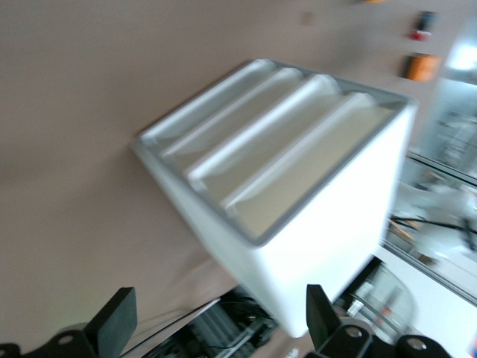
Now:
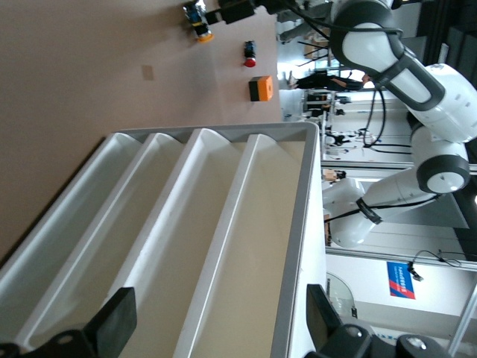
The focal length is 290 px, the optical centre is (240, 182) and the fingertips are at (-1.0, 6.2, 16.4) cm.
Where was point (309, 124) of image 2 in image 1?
[405, 98]
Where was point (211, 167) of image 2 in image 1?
[315, 107]
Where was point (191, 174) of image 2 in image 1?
[297, 104]
